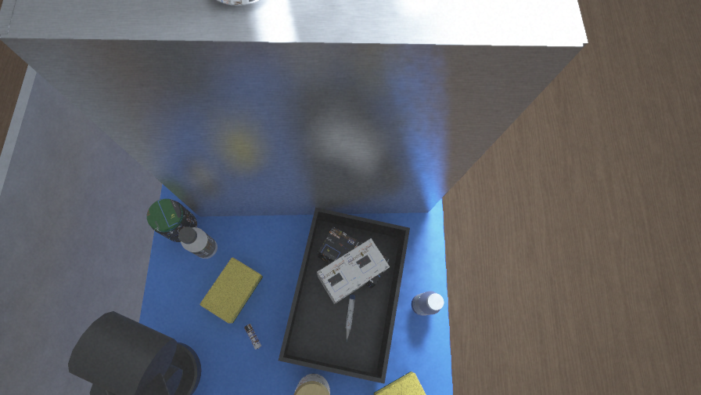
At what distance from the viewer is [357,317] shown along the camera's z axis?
2.764ft

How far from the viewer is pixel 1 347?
0.745m

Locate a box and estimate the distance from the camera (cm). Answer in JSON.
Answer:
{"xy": [352, 270], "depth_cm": 78.9}

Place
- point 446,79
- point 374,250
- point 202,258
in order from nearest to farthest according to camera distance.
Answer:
point 446,79 → point 374,250 → point 202,258

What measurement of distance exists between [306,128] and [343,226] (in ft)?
1.370

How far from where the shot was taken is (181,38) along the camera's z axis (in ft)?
1.143

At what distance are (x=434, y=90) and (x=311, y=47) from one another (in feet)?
0.485

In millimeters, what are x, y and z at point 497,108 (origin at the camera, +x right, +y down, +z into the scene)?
(175, -106, 480)

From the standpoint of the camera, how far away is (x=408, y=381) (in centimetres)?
78.4

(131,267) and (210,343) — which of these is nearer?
(210,343)

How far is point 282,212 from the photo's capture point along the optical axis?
882 millimetres

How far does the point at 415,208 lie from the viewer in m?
0.891

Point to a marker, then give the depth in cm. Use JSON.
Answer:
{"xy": [350, 315], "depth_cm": 83.1}

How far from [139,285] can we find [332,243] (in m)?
0.826

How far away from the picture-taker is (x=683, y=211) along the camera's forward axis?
1913 mm

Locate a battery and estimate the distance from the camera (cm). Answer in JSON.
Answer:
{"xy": [253, 336], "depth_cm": 80.7}

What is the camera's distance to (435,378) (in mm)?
819

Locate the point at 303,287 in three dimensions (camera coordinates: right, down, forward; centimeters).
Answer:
(-9.8, 18.9, 85.3)

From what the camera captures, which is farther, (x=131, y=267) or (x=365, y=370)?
(x=131, y=267)

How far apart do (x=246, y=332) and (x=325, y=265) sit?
0.679 feet

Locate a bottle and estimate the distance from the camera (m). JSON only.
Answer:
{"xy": [197, 242], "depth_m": 0.763}
